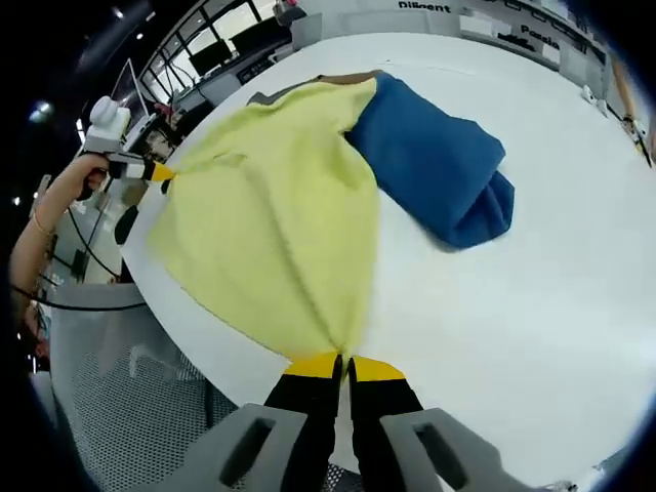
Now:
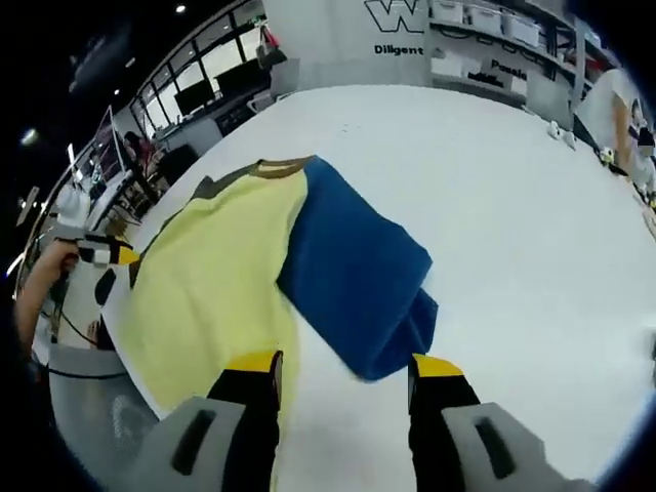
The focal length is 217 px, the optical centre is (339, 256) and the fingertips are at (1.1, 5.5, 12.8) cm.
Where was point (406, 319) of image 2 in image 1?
[486, 192]
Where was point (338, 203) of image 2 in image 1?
[405, 104]
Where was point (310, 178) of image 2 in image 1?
[378, 83]
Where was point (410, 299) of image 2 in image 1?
[488, 176]
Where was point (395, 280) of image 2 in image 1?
[470, 161]
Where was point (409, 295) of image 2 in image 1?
[487, 173]
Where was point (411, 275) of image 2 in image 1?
[487, 158]
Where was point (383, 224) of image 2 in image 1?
[454, 121]
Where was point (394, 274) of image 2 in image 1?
[469, 156]
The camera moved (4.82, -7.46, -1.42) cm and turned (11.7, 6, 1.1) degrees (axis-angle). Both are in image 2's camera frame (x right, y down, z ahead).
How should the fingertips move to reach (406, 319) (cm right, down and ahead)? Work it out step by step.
Same point in image 1: (486, 192)
Lens distortion: too large to triangulate
Depth by eye ≈ 16.9 cm
Right of the camera ≈ 5.6 cm
Down from the camera ≈ 5.2 cm
From the fingertips = (right, down, depth) − fingertips = (5.6, 5.2, 16.9) − (1.1, 5.5, 12.8) = (4.5, -0.3, 4.1) cm
If I closed now, would that point be between the fingertips? no
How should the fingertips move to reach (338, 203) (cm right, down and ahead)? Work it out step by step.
Same point in image 1: (405, 104)
Lens distortion: too large to triangulate
Depth by eye ≈ 26.5 cm
Right of the camera ≈ 0.0 cm
Down from the camera ≈ -6.7 cm
From the fingertips = (right, down, depth) − fingertips = (0.0, -6.7, 26.5) − (1.1, 5.5, 12.8) = (-1.1, -12.2, 13.7) cm
If I closed now, would that point be between the fingertips? no
